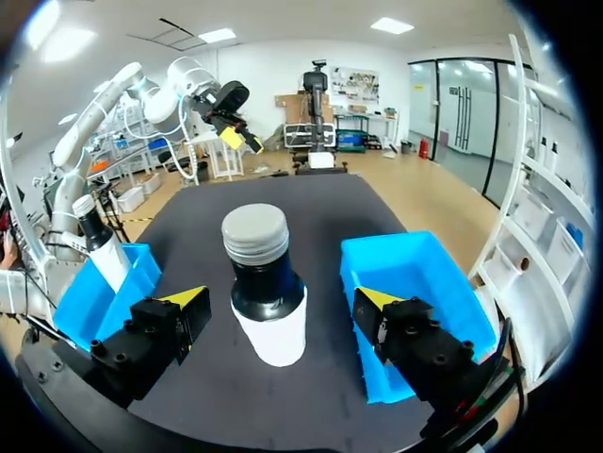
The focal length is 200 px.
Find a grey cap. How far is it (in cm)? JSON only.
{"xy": [254, 228], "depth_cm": 11.1}
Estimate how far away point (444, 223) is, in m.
1.610
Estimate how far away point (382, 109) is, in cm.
373.2
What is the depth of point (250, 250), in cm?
10.8
